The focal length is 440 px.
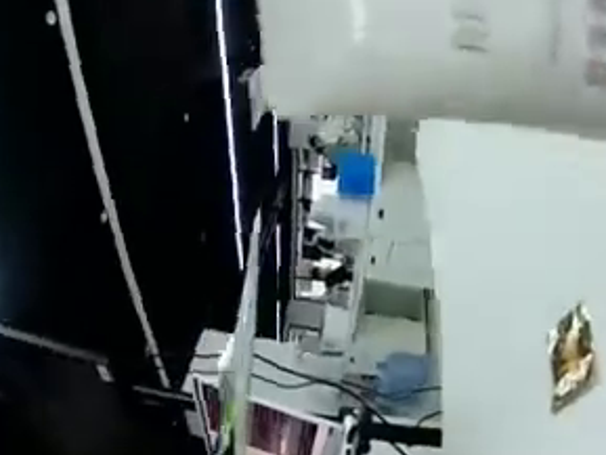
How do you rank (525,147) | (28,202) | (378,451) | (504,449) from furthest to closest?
(28,202)
(378,451)
(525,147)
(504,449)

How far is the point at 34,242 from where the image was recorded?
2340mm

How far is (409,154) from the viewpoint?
3.112 m

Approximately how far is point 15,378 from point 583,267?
0.720 meters

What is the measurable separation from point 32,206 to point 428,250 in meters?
2.550

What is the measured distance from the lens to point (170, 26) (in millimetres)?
3558

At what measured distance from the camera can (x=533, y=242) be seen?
0.365 metres

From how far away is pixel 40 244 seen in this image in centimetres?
240.3

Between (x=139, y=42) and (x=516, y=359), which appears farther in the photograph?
(x=139, y=42)

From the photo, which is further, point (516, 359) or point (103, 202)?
point (103, 202)

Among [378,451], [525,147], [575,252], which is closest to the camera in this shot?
[575,252]

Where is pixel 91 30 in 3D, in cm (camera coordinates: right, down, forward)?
(-137.2, -141.8, 257.7)

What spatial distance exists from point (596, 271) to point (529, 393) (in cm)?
12.7

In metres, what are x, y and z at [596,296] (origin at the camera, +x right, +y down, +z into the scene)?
(0.197, 0.036, 0.245)

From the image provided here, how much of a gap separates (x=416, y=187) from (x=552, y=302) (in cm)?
245.2

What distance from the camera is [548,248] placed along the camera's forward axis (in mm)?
333

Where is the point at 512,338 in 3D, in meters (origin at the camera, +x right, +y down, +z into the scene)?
(0.204, 0.097, 0.381)

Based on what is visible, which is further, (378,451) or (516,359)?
(378,451)

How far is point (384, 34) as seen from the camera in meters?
0.053

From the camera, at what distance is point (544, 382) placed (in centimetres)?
29.5

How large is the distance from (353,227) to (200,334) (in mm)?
2679

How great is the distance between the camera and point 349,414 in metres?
0.586

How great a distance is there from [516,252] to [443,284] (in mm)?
309
